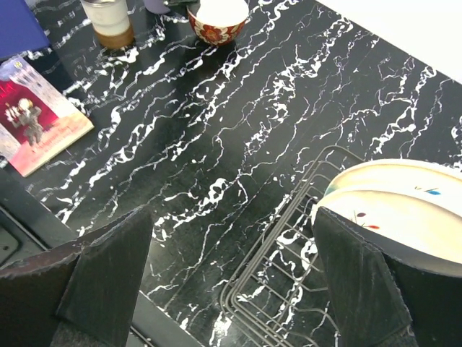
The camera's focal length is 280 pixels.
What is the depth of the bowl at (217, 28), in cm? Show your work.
True size ≈ 10.0 cm
Edges: (190, 23), (245, 23)
Apparent size = 245 - 190 = 55 px
Depth = focal length × true size / apparent size = 280 × 10.0 / 55 = 50.9 cm
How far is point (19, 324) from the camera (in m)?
0.060
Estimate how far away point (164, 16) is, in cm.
58.7
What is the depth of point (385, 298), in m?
0.078
